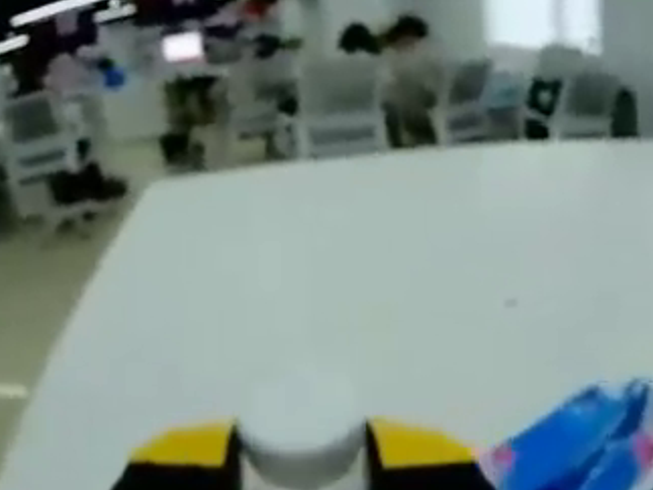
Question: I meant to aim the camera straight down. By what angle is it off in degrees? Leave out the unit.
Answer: 63

